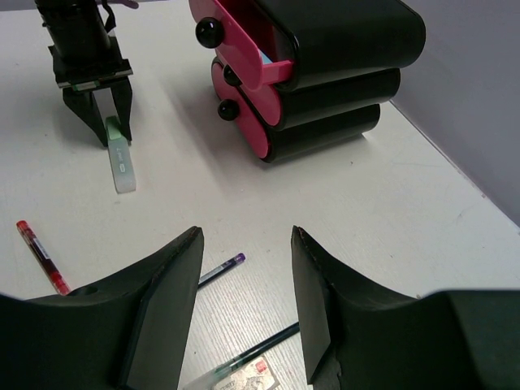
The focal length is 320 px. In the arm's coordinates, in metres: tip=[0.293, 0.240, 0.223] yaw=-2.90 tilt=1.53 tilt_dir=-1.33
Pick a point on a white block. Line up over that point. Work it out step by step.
White block: pixel (247, 378)
Going straight down, the gripper lands at: (215, 339)
Error right in the picture: about 0.031 m
Error up in the picture: about -0.034 m
Picture right, in the arm's axes = (cos(yaw), sin(yaw)) = (cos(-2.90), sin(-2.90)) = (-0.971, -0.239)
Picture up, in the arm's axes = (-sin(yaw), cos(yaw)) = (0.239, -0.971)
Move = error right * picture right + error up * picture up = 0.031 * (-0.971, -0.239) + (-0.034) * (0.239, -0.971) = (-0.038, 0.026) m
New position = tip + move = (0.293, 0.240) + (-0.038, 0.026) = (0.255, 0.266) m
Length of the move = sqrt((-0.038)^2 + 0.026^2) = 0.046 m
Lined up to begin with (within 0.02 m)? 0.046 >= 0.02, so no
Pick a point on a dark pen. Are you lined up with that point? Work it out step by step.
Dark pen: pixel (220, 270)
Going straight down, the gripper lands at: (215, 339)
Error right in the picture: about -0.001 m
Error up in the picture: about 0.071 m
Picture right, in the arm's axes = (cos(yaw), sin(yaw)) = (cos(-2.90), sin(-2.90)) = (-0.971, -0.239)
Picture up, in the arm's axes = (-sin(yaw), cos(yaw)) = (0.239, -0.971)
Move = error right * picture right + error up * picture up = -0.001 * (-0.971, -0.239) + 0.071 * (0.239, -0.971) = (0.018, -0.069) m
New position = tip + move = (0.293, 0.240) + (0.018, -0.069) = (0.311, 0.171) m
Length of the move = sqrt(0.018^2 + (-0.069)^2) = 0.071 m
Lined up (within 0.02 m)? 0.071 >= 0.02, so no
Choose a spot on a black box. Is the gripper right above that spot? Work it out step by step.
Black box: pixel (340, 40)
Going straight down, the gripper lands at: (215, 339)
Error right in the picture: about 0.093 m
Error up in the picture: about 0.255 m
Picture right, in the arm's axes = (cos(yaw), sin(yaw)) = (cos(-2.90), sin(-2.90)) = (-0.971, -0.239)
Picture up, in the arm's axes = (-sin(yaw), cos(yaw)) = (0.239, -0.971)
Move = error right * picture right + error up * picture up = 0.093 * (-0.971, -0.239) + 0.255 * (0.239, -0.971) = (-0.029, -0.270) m
New position = tip + move = (0.293, 0.240) + (-0.029, -0.270) = (0.264, -0.030) m
Length of the move = sqrt((-0.029)^2 + (-0.270)^2) = 0.272 m
Lined up (within 0.02 m)? 0.272 >= 0.02, so no
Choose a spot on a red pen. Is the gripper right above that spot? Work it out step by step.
Red pen: pixel (39, 254)
Going straight down, the gripper lands at: (215, 339)
Error right in the picture: about -0.189 m
Error up in the picture: about 0.070 m
Picture right, in the arm's axes = (cos(yaw), sin(yaw)) = (cos(-2.90), sin(-2.90)) = (-0.971, -0.239)
Picture up, in the arm's axes = (-sin(yaw), cos(yaw)) = (0.239, -0.971)
Move = error right * picture right + error up * picture up = -0.189 * (-0.971, -0.239) + 0.070 * (0.239, -0.971) = (0.200, -0.023) m
New position = tip + move = (0.293, 0.240) + (0.200, -0.023) = (0.493, 0.217) m
Length of the move = sqrt(0.200^2 + (-0.023)^2) = 0.201 m
Lined up (within 0.02 m)? 0.201 >= 0.02, so no
